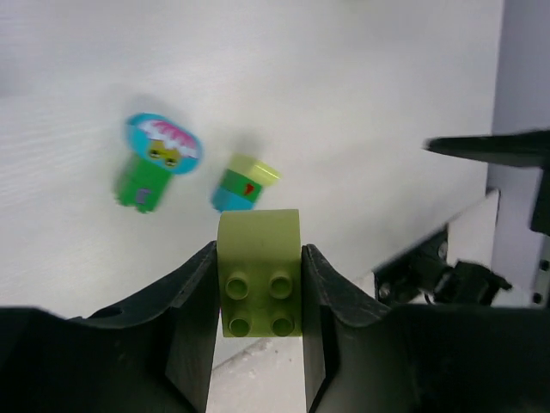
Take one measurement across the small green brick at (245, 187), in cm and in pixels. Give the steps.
True size ≈ 4.0 cm
Edges: (223, 177), (259, 194)
Size in the image = √((259 − 223)² + (194 − 177)²) = 40 px
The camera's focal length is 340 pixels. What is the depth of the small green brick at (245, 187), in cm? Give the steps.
Depth = focal length × true size ÷ size in the image = 340 × 4.0 ÷ 40 = 34.0 cm
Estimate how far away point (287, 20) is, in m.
0.34
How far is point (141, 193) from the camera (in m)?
0.28
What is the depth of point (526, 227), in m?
0.70
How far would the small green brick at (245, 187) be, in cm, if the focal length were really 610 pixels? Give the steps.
Depth = focal length × true size ÷ size in the image = 610 × 4.0 ÷ 40 = 61.0 cm
